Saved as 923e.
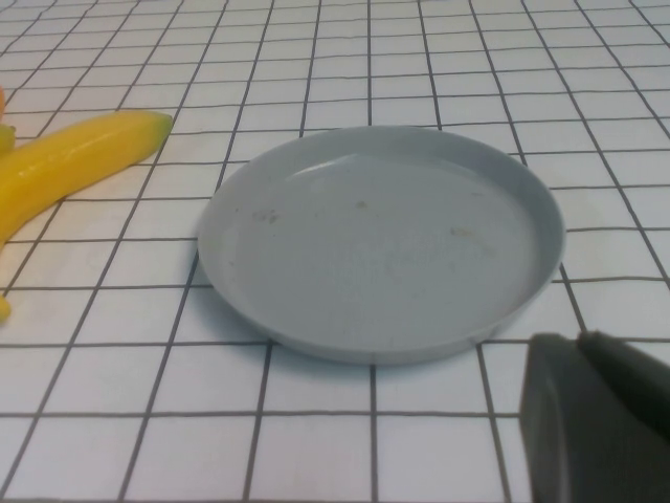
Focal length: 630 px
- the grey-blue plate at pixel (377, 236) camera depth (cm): 35.0
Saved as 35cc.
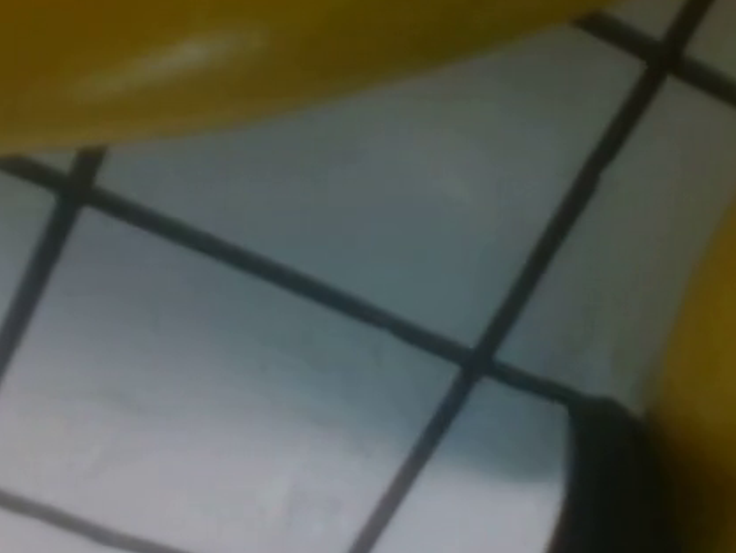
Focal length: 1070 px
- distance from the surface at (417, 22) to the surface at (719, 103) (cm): 4.7
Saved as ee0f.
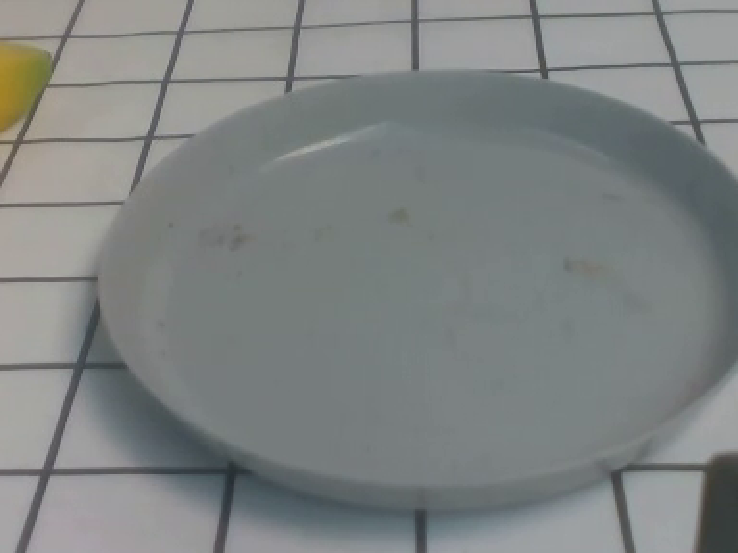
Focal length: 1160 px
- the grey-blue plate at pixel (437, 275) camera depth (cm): 34.8
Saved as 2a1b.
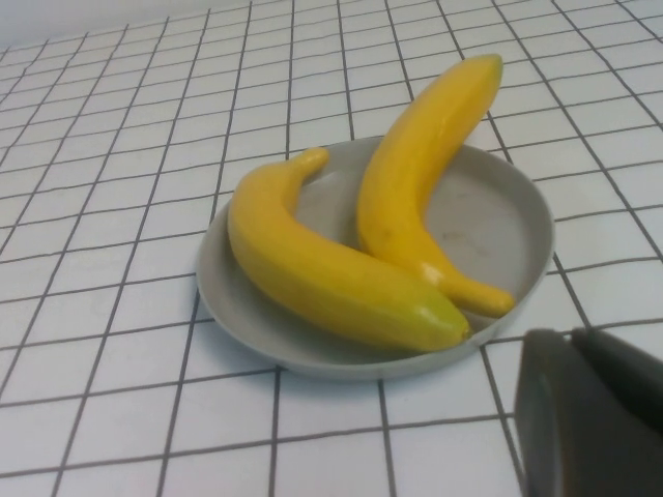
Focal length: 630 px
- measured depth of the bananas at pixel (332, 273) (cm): 27.6
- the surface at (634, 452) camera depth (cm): 7.5
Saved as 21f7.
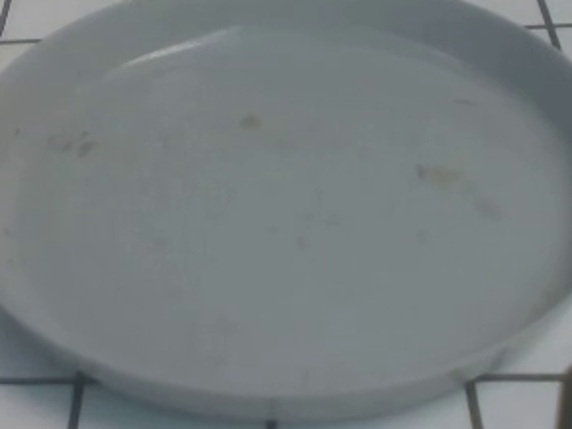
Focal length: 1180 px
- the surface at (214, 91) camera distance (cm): 38.5
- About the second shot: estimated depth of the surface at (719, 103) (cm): 11.4
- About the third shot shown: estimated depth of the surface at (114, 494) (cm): 29.1
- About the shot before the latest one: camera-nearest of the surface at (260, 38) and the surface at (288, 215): surface at (288, 215)
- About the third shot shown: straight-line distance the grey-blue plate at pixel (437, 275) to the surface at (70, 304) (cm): 11.1
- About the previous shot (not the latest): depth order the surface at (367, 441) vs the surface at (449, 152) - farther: surface at (449, 152)
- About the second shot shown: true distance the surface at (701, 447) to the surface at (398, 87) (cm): 4.8
